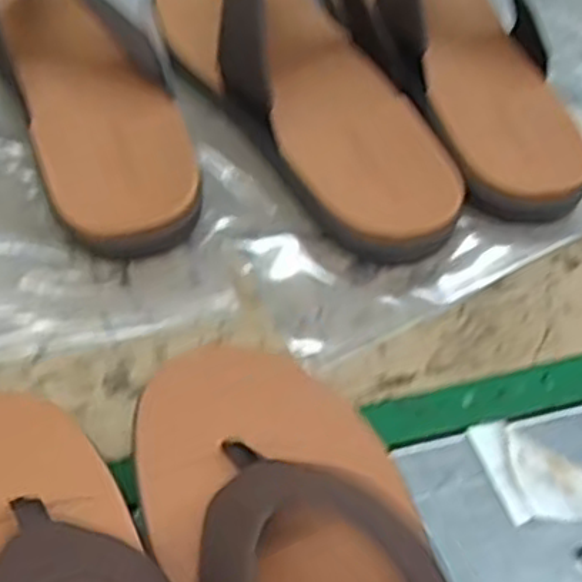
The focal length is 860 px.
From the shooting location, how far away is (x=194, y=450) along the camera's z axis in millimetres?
384

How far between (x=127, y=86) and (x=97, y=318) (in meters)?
0.150

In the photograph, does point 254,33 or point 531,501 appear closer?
point 531,501

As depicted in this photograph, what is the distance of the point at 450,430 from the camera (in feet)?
1.389

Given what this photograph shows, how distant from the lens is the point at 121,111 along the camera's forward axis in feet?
1.654

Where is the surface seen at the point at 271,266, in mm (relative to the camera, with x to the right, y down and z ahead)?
(-11, -14, 480)

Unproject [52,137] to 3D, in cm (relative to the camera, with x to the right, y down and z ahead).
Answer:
(-13.5, -8.7, 48.8)

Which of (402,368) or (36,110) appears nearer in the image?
(402,368)

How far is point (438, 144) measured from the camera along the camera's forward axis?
50.9 cm

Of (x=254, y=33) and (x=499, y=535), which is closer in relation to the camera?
(x=499, y=535)

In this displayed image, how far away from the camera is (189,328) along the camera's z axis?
0.450 m

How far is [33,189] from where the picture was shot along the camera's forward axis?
0.508 meters

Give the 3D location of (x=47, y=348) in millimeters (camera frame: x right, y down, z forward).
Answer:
(-124, 30, 437)

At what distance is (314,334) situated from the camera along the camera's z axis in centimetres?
45.5

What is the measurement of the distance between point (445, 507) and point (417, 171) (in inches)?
7.77

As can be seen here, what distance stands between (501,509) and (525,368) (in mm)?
85

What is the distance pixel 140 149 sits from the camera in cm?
49.1

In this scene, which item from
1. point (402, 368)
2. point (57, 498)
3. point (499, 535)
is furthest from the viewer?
point (402, 368)

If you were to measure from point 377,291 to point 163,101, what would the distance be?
0.559ft

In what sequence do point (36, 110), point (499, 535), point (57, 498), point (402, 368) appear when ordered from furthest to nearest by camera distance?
point (36, 110) → point (402, 368) → point (499, 535) → point (57, 498)

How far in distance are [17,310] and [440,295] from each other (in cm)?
22.8

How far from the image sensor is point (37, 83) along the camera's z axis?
506 millimetres

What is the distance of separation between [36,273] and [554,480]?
290mm
